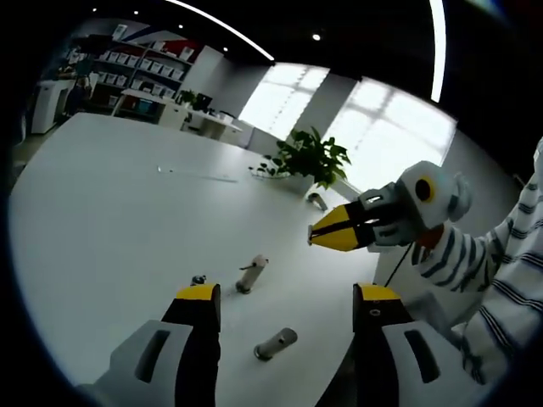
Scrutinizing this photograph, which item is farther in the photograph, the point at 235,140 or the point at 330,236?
the point at 235,140

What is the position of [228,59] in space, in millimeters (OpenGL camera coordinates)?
(-1669, 4484, -3896)

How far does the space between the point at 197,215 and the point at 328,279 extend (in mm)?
331

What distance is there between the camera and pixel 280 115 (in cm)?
324.6

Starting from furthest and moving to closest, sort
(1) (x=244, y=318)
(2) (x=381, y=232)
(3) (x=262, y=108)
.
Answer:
(3) (x=262, y=108)
(1) (x=244, y=318)
(2) (x=381, y=232)

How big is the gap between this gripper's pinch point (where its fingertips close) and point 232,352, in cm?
13.3

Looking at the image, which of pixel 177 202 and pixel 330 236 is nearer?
pixel 330 236

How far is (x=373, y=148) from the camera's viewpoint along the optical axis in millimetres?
2257

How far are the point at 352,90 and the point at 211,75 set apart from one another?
4.08m

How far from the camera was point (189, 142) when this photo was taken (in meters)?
0.75

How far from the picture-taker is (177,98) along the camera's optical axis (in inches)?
96.85

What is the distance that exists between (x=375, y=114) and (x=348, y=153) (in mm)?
790

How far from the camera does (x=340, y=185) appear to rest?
2.49 metres

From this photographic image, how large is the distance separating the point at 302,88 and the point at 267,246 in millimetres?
3563

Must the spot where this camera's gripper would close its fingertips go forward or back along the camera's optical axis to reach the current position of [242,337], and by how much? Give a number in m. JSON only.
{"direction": "forward", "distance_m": 0.063}

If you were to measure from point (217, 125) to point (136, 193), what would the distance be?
129.13 inches

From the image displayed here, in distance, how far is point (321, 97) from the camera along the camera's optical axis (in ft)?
8.69

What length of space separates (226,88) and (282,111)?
2.61m

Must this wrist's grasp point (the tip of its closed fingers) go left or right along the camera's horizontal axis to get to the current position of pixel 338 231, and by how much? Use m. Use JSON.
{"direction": "right", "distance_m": 0.053}

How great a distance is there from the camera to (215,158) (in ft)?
2.42

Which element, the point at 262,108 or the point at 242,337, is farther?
the point at 262,108

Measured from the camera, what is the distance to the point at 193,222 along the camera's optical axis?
32.1 centimetres

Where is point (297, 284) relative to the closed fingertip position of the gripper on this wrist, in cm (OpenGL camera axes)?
(2.3, -9.2, -21.3)

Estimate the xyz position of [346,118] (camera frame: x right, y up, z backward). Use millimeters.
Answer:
(990, 1403, -2461)

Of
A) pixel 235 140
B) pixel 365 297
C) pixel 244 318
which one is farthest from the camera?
pixel 235 140

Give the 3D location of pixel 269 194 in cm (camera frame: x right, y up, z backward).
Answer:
(-5.5, 5.0, -69.9)

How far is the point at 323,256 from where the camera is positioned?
1.601ft
